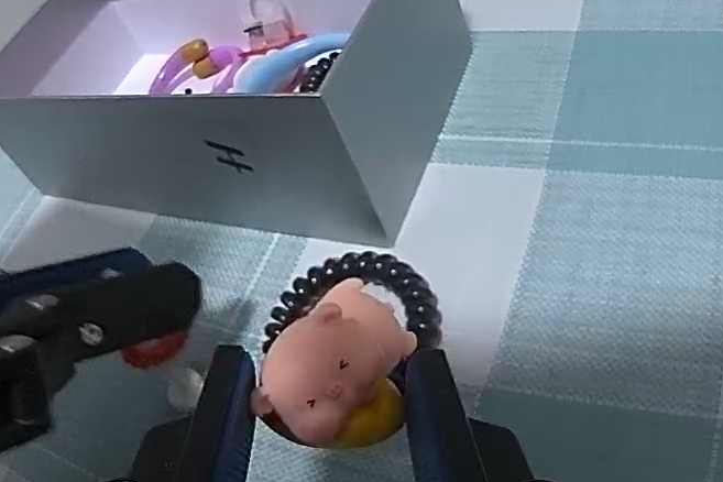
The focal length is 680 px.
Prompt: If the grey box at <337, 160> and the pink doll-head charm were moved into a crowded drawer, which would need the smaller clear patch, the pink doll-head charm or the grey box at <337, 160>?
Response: the pink doll-head charm

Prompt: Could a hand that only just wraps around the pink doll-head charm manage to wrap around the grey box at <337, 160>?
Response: no

